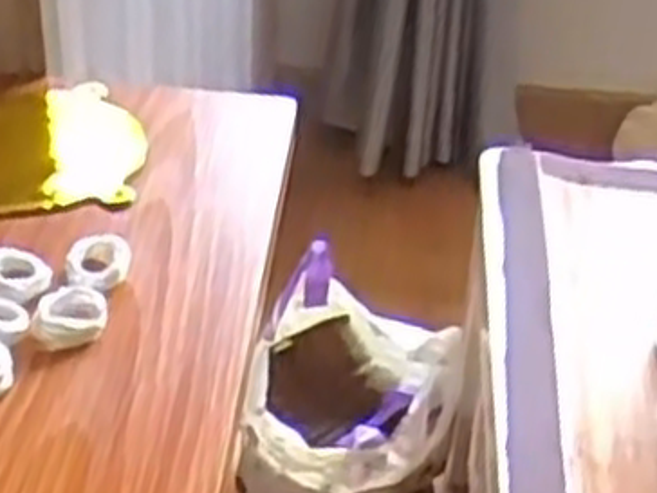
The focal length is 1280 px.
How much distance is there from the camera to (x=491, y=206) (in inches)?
52.60

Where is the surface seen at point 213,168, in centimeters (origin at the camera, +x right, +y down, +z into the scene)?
(-6.1, -4.1, 68.0)

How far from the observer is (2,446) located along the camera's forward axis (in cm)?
46.8

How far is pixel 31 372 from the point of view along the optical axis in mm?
510

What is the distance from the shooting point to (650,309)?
1.416 metres

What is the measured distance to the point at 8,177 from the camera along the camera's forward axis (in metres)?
0.708

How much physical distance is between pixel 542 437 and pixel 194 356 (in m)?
0.792

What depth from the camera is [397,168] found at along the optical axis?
223.9 centimetres

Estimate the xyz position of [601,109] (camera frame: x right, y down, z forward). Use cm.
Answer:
(47.9, -23.9, 223.9)

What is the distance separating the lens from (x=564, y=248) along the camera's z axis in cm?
134.6

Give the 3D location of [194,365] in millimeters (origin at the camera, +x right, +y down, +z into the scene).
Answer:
(-57, 50, 537)

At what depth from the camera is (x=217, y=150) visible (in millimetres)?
682

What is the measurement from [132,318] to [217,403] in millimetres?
53

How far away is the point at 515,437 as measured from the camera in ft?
4.180

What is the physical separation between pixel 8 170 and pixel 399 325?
773 mm
